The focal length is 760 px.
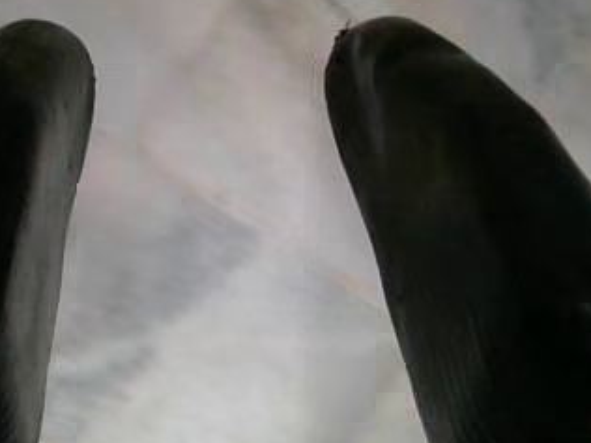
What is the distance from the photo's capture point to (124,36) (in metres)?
0.60

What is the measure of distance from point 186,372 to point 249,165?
188mm

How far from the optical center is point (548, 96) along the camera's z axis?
28.67 inches

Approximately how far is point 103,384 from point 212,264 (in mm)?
137

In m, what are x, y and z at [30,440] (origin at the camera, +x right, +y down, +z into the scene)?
(-0.033, 0.027, 0.092)

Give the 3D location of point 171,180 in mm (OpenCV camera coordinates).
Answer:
(-106, -36, 632)

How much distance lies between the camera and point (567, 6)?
72.3 centimetres

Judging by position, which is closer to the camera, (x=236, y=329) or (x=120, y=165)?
(x=120, y=165)

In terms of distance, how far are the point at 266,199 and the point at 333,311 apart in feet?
0.39

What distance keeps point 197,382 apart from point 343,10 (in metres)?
0.35

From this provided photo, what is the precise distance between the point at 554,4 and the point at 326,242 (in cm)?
30.9

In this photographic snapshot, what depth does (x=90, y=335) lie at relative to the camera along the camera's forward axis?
633mm

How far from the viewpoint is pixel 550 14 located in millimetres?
716

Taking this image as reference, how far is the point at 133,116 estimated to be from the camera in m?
0.61

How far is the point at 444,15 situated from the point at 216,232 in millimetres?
281

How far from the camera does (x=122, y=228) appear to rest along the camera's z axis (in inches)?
24.68

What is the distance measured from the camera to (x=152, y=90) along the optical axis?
61.5 cm

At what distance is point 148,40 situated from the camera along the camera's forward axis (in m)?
0.61

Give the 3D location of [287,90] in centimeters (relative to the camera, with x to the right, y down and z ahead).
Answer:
(-0.8, -11.4, 64.9)
